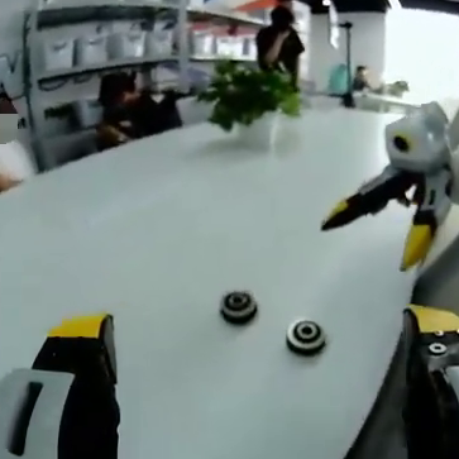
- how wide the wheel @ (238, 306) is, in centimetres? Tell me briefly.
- The breadth of the wheel @ (238, 306) is about 4 centimetres.
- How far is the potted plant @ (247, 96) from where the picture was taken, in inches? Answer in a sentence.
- In camera coordinates, the potted plant @ (247, 96) has a depth of 33 inches.
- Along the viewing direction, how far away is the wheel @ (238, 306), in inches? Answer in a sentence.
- From where the picture was taken, the wheel @ (238, 306) is about 11 inches away.
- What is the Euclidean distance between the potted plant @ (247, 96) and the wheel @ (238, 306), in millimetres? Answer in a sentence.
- Going straight from the potted plant @ (247, 96) to the wheel @ (238, 306) covers 696 millimetres.
